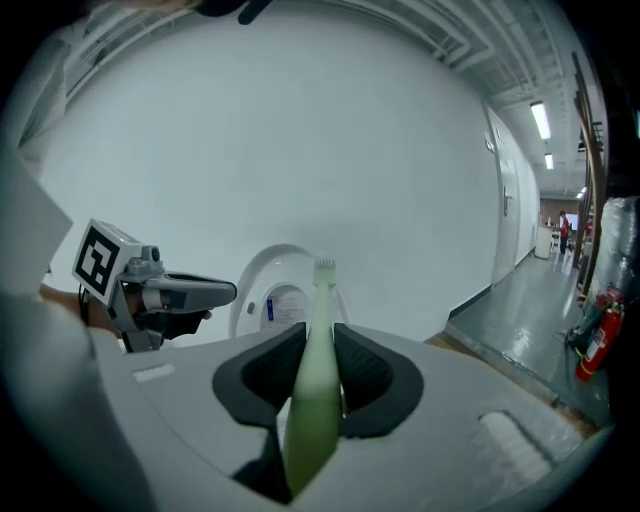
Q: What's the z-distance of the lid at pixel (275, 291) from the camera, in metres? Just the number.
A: 0.47
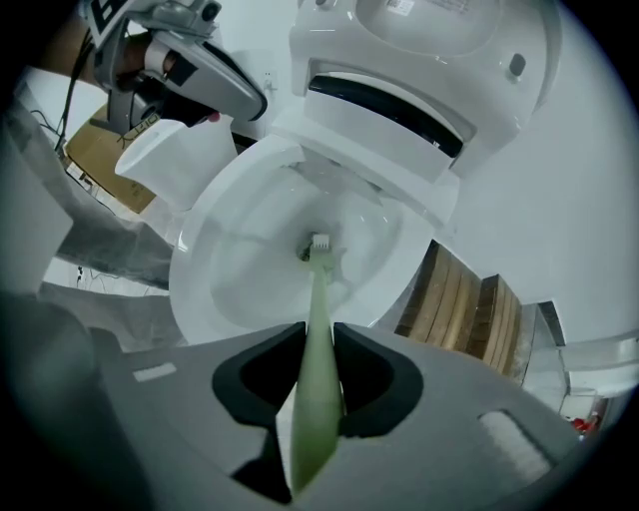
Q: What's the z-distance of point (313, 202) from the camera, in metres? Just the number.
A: 0.40
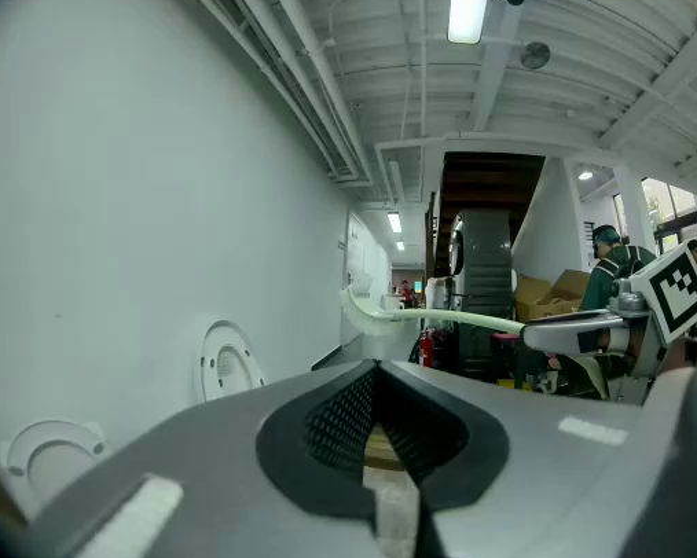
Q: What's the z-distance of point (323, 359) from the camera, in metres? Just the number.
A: 2.22
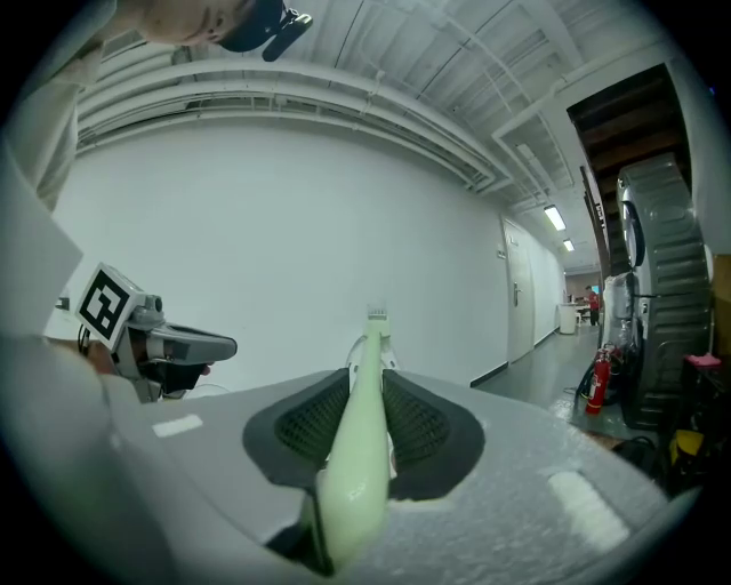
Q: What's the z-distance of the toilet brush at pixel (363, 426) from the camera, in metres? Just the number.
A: 0.08
